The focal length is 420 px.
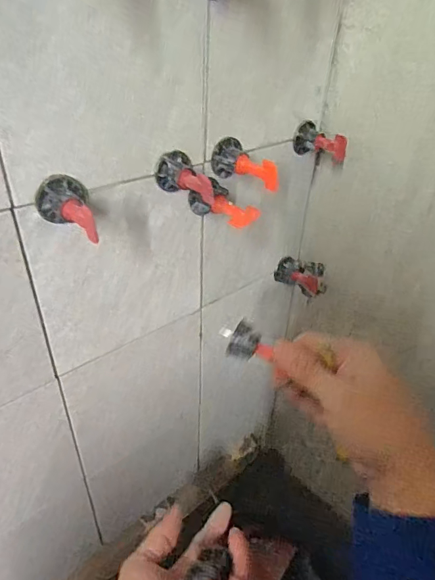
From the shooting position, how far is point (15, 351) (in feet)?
1.006

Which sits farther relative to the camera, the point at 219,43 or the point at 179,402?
the point at 179,402

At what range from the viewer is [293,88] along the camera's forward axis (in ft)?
1.223

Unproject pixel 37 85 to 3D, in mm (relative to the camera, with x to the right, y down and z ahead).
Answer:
(-101, -115, 235)

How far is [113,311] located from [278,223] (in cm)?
20.2

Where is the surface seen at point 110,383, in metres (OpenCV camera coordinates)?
(-0.100, 0.087, 0.391)

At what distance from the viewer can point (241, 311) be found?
47.4cm

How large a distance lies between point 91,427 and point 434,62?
434 millimetres

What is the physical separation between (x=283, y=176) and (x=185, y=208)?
12.4cm

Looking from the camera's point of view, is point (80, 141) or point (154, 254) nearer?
point (80, 141)

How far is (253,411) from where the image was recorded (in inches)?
24.61

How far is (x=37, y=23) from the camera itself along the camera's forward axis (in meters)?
0.221

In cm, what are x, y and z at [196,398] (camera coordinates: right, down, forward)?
(-2.6, 13.0, 50.3)

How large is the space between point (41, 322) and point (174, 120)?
0.586 ft

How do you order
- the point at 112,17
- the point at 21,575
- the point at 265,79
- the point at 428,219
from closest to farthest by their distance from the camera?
the point at 112,17 < the point at 265,79 < the point at 428,219 < the point at 21,575

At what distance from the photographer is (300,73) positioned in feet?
1.219

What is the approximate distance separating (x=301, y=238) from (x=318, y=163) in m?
0.088

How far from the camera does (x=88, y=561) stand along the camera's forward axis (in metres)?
0.510

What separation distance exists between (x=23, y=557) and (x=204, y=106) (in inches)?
18.21

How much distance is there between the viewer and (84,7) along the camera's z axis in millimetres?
232

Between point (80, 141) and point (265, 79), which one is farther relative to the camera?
point (265, 79)

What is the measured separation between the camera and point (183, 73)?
0.962 ft

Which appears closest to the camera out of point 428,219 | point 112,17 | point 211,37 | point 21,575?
point 112,17
